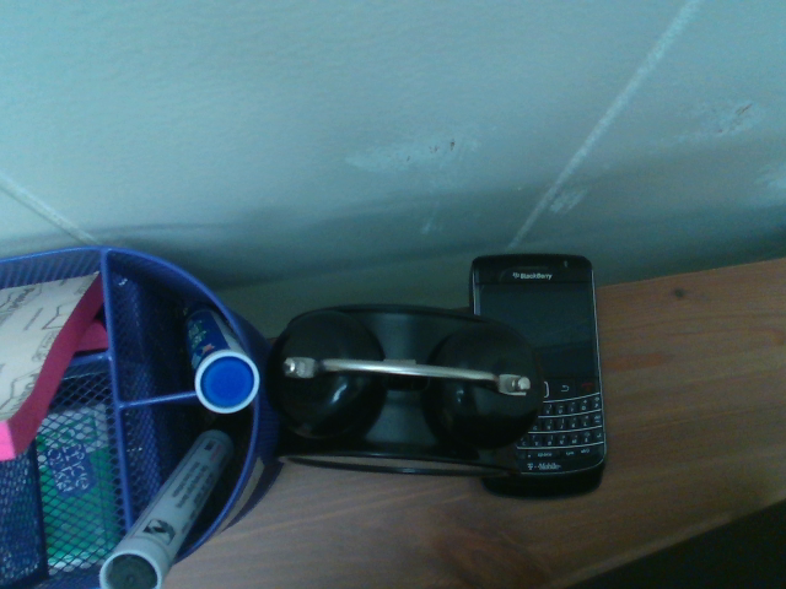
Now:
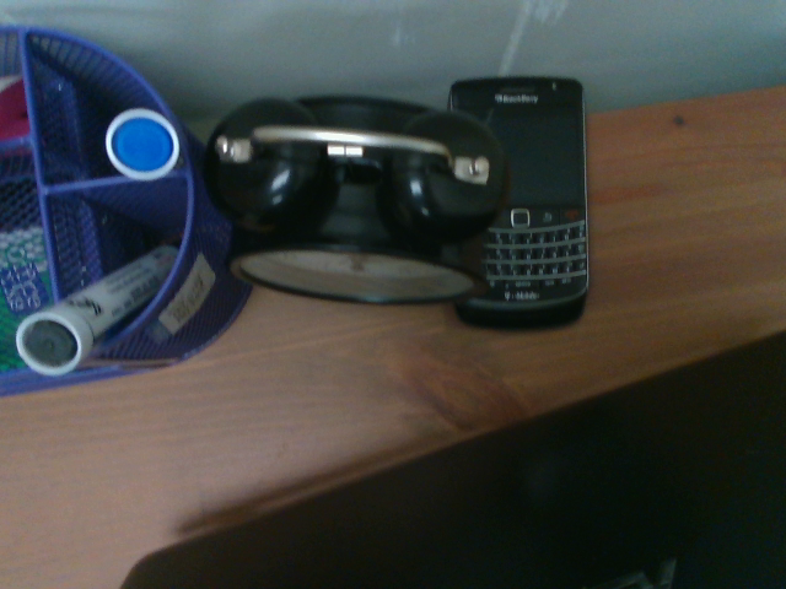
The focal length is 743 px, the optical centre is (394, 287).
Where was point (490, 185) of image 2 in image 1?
[529, 396]
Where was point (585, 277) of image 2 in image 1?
[602, 447]
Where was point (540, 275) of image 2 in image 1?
[561, 445]
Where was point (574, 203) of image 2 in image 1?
[589, 374]
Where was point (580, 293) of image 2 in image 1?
[598, 463]
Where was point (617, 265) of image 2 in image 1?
[629, 432]
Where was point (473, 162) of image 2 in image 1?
[516, 381]
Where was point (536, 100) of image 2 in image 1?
[549, 277]
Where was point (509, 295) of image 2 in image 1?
[531, 465]
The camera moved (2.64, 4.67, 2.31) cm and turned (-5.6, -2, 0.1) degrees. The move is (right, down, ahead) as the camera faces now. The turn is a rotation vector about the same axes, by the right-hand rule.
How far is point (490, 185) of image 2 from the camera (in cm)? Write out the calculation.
Match in image 1: (529, 396)
Lens distortion: small
Corrected for the turn = (529, 396) rotated by (5.6, 2, -0.1) degrees = (555, 323)
Shift in y = 323 - 185 = 138 px
Pixels from centre = 323 - 287 = 36 px
Depth = (focal length * move down - pixels from centre * move ahead) / shift = (743 * 4.67 - 36 * 2.31) / 138 = (3469.81 - 83.16) / 138 = 3386.65 / 138 = 24.5 cm
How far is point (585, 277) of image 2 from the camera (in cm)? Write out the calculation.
Match in image 1: (602, 447)
Lens distortion: small
Corrected for the turn = (602, 447) rotated by (5.6, 2, -0.1) degrees = (627, 373)
Shift in y = 373 - 277 = 96 px
Pixels from centre = 373 - 287 = 86 px
Depth = (focal length * move down - pixels from centre * move ahead) / shift = (743 * 4.67 - 86 * 2.31) / 96 = (3469.81 - 198.66) / 96 = 3271.15 / 96 = 34.1 cm
